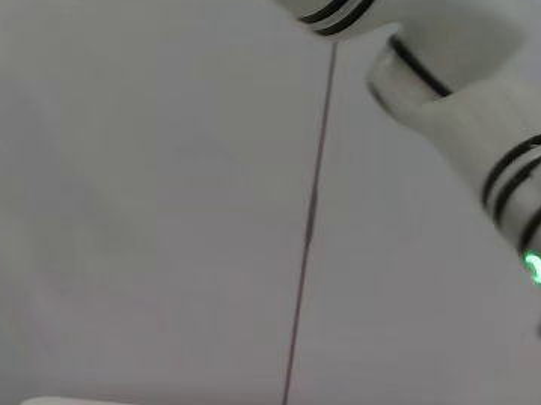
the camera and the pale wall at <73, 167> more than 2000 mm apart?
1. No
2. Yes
1

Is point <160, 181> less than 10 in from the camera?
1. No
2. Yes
1

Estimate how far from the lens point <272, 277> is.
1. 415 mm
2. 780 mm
2

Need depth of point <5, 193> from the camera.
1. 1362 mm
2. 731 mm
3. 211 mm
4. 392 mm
2

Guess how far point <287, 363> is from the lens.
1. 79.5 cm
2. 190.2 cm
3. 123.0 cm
1

